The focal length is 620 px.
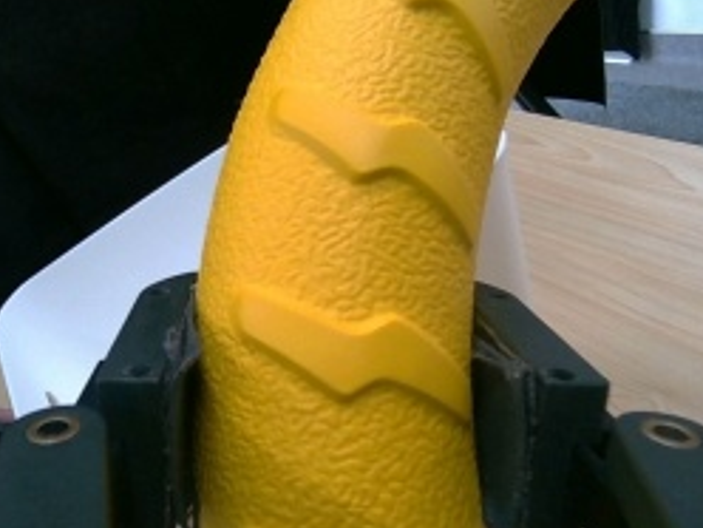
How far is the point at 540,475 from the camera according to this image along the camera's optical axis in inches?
2.83

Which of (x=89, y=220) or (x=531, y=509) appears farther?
(x=89, y=220)

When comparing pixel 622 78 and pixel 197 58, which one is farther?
pixel 622 78

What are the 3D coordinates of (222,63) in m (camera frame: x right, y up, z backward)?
(-0.297, 0.457, -1.400)

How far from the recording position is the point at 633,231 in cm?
43.2

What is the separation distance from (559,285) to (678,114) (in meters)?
1.407

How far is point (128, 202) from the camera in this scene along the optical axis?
1.381 m

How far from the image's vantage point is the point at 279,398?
6.8 centimetres

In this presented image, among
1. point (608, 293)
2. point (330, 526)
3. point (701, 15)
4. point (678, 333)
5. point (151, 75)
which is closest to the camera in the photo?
point (330, 526)

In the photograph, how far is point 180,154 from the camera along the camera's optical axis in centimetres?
141.5

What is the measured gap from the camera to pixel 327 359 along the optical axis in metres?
0.067

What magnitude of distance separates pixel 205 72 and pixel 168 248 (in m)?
1.100

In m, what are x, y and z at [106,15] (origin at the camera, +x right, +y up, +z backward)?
(-0.498, 0.505, -1.214)

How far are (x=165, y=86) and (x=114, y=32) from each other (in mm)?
155

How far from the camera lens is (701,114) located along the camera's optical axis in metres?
1.576

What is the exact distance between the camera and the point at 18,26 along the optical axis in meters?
1.130

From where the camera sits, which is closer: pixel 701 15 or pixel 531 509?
pixel 531 509

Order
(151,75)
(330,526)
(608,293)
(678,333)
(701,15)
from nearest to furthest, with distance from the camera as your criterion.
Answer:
(330,526)
(678,333)
(608,293)
(151,75)
(701,15)

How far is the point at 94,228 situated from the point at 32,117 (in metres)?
0.274

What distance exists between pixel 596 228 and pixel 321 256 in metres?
0.413

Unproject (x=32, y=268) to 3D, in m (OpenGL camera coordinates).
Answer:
(-0.702, -0.008, -1.279)

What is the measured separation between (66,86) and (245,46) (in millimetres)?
416

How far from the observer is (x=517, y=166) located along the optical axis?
0.536 m
